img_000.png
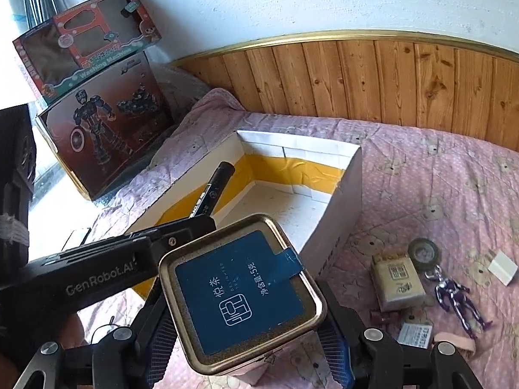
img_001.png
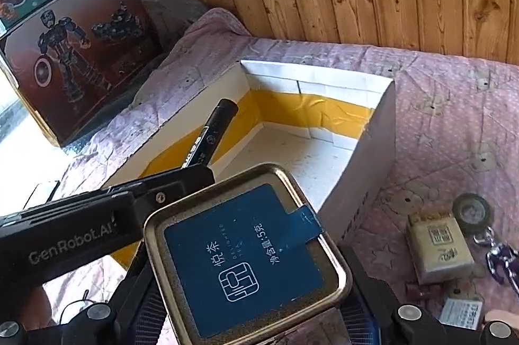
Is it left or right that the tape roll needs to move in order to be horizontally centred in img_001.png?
Left
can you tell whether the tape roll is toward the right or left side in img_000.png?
Right
